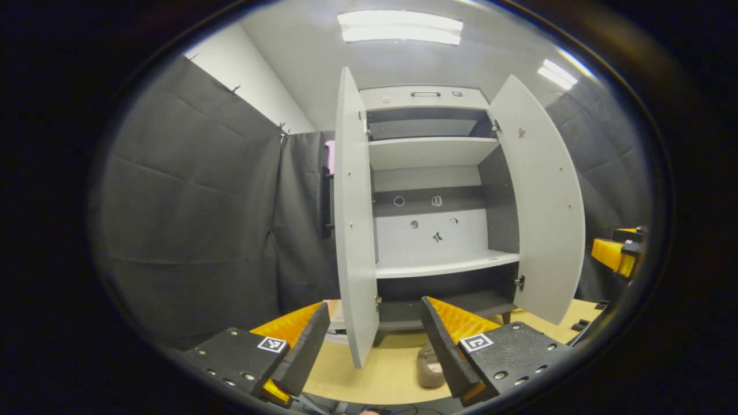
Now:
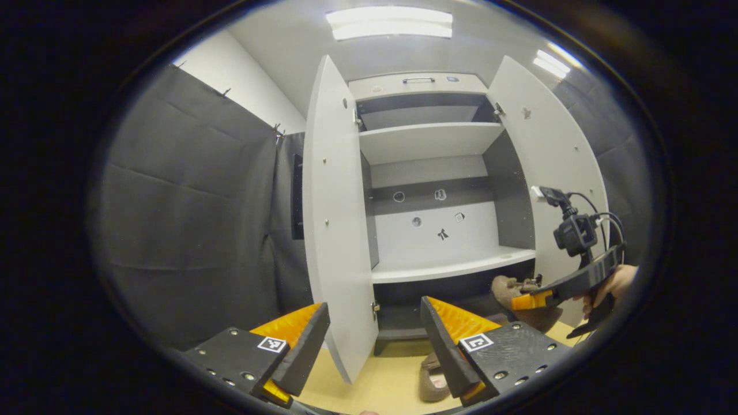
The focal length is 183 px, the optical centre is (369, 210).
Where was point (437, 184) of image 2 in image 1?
[435, 191]
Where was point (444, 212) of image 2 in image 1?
[439, 217]
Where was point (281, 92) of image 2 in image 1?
[285, 90]
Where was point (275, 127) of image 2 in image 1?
[280, 126]
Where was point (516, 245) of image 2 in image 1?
[503, 249]
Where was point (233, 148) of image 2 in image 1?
[240, 146]
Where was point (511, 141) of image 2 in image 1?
[504, 156]
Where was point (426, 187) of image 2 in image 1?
[424, 193]
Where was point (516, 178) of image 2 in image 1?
[506, 190]
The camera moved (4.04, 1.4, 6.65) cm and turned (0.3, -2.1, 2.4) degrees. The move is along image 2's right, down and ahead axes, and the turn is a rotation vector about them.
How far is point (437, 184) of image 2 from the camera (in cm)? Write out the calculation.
Same point in image 1: (435, 191)
Lens distortion: small
Corrected for the turn = (435, 191) rotated by (-0.3, 2.1, -2.4) degrees = (442, 189)
Disparity in x = 442 - 437 = 5 px, too small to triangulate
Depth: about 74.2 cm
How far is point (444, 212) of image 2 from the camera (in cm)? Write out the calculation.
Same point in image 1: (439, 217)
Lens distortion: small
Corrected for the turn = (439, 217) rotated by (-0.3, 2.1, -2.4) degrees = (447, 215)
Disparity in x = 447 - 444 = 3 px, too small to triangulate
Depth: about 72.2 cm
